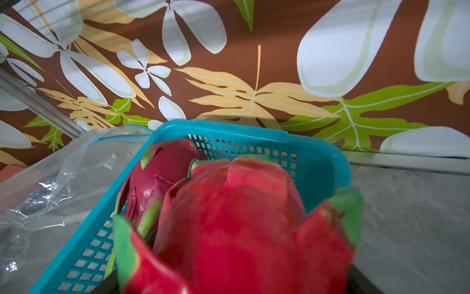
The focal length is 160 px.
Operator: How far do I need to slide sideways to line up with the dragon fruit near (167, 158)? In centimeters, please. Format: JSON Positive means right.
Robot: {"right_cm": -8.1}
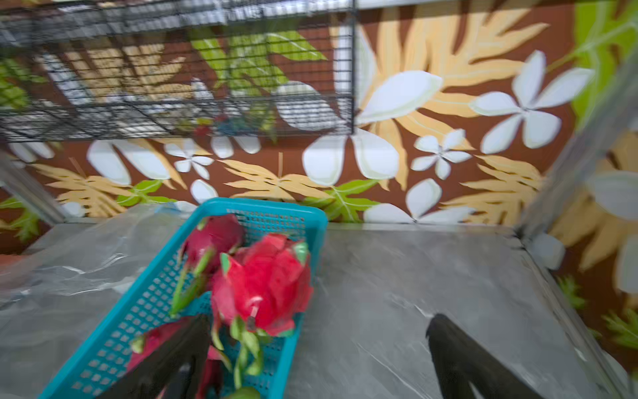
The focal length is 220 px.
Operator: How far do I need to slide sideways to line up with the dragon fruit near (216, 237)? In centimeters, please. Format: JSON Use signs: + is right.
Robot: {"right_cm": -17.2}
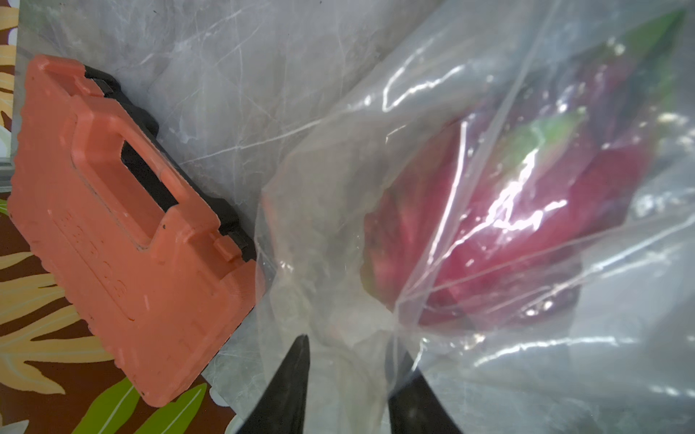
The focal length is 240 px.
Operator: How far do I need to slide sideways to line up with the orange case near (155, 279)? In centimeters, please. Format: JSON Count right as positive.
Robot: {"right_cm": -15.3}
